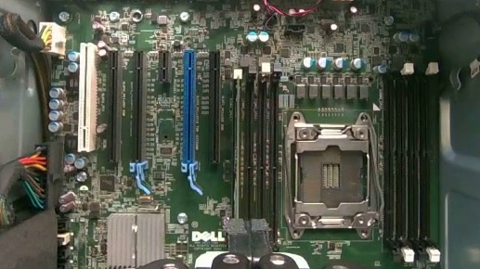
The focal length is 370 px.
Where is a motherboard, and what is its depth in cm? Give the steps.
Location: (207, 115)
Endpoints: (64, 141), (436, 137)
Span in the image = sqrt((436 - 64)**2 + (141 - 137)**2) = 372 px
Real span ~ 30.6 cm
Depth = focal length * real span / span in the image = 370 * 30.6 / 372 = 30.4 cm
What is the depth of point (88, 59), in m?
0.285
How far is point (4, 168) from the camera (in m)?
0.239
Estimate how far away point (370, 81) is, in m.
0.303
